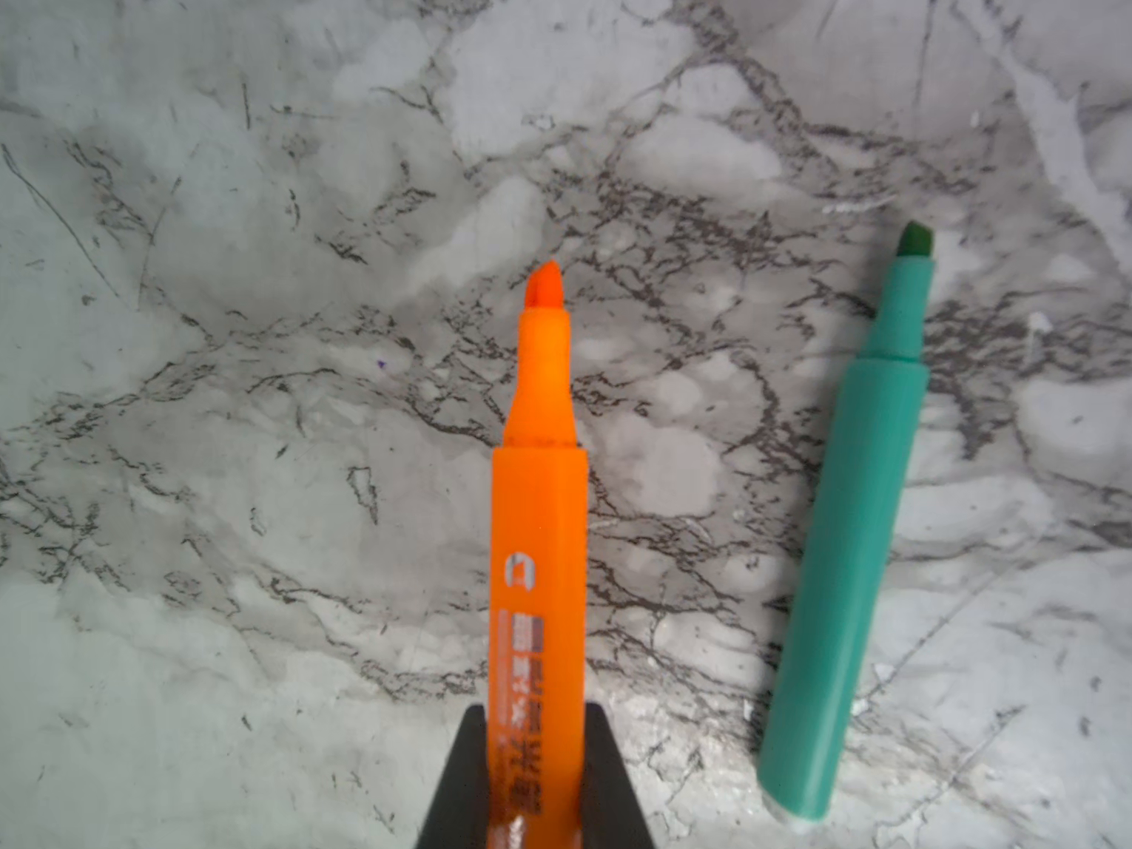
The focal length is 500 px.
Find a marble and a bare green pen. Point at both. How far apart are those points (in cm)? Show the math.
Marble: pixel (185, 379), depth ≈ 15.0 cm
Bare green pen: pixel (847, 580), depth ≈ 10.4 cm
Gap across the image ≈ 17.6 cm
Depth gap = 15.0 - 10.4 = 4.6 cm
Distance = √(gap across the image² + depth gap²) = √(17.6² + 4.6²) = 18.2 cm
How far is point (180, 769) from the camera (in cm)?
16.5
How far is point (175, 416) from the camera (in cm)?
15.2
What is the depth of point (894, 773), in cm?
11.6
